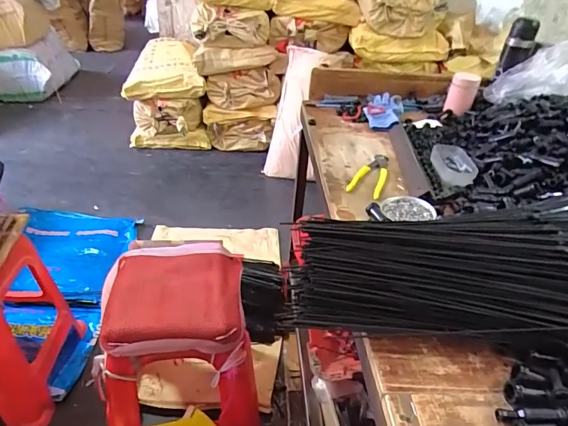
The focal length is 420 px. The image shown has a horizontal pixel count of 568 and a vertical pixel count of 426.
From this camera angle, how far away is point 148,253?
98.6 cm

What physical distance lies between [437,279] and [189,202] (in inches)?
63.88

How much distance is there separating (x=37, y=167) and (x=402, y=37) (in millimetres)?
1804

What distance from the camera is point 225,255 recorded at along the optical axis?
3.357ft

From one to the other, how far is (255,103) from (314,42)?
43.0 cm

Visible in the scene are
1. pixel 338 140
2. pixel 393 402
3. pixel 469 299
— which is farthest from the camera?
pixel 338 140

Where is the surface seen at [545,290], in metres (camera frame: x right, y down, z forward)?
(0.295, 0.088, 0.483)

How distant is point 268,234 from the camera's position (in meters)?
1.779

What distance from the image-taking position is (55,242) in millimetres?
1663

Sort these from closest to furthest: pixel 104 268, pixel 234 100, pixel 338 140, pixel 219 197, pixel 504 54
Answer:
1. pixel 338 140
2. pixel 504 54
3. pixel 104 268
4. pixel 219 197
5. pixel 234 100

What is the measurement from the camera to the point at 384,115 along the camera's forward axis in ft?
3.421

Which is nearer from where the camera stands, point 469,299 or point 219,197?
point 469,299

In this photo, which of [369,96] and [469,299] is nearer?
[469,299]

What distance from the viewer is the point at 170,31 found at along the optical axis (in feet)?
8.303

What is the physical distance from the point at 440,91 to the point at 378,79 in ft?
0.572

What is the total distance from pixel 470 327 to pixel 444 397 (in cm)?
8.5

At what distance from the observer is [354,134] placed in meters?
1.003

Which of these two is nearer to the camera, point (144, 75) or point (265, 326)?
point (265, 326)

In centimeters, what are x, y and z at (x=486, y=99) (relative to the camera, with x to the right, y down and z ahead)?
(49.2, -27.5, 105.9)

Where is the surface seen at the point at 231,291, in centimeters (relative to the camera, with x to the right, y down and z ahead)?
(-11.5, 17.2, 89.9)

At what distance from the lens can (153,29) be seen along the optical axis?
2.635 metres

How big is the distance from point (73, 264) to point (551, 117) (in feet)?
5.164

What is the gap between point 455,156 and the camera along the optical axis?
0.862 m
